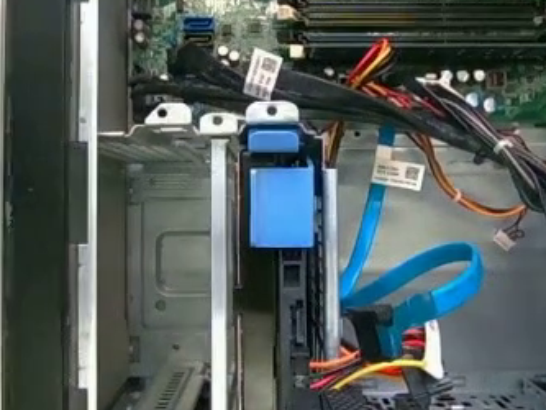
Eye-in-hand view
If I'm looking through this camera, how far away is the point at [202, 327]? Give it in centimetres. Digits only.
36.9
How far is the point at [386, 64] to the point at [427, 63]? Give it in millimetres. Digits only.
65
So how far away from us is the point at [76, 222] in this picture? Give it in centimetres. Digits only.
20.2
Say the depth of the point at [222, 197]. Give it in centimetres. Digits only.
21.7
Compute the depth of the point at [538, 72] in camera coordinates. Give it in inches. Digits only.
14.0
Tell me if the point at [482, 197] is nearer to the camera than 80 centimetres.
Yes.
